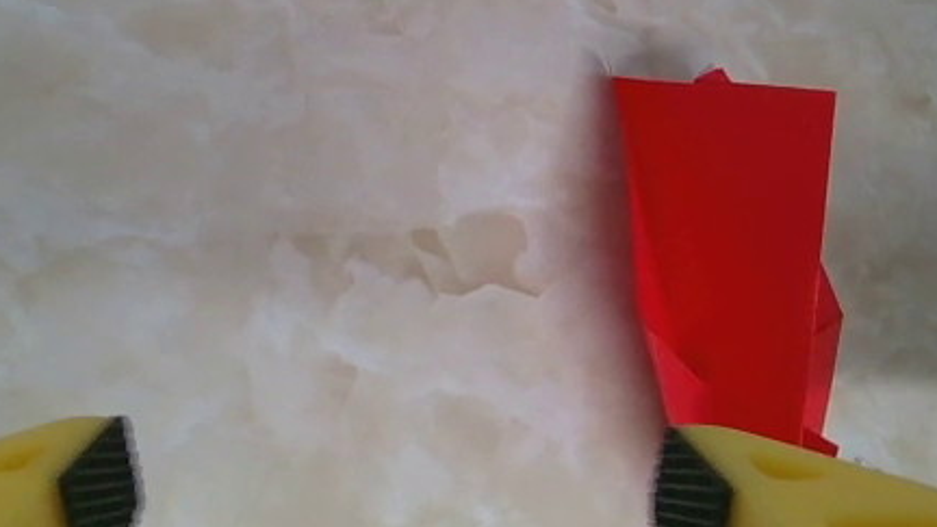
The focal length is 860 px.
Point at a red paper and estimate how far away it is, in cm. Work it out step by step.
Location: (729, 157)
Edges: (637, 266), (819, 261)
Span in the image = √((819 − 637)² + (266 − 261)²) = 182 px
Physical span ≈ 5.3 cm
Distance = focal length × physical span / span in the image = 860 × 5.3 / 182 = 25.0 cm
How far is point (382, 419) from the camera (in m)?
0.24
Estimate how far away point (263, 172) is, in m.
0.25
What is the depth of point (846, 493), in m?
0.07
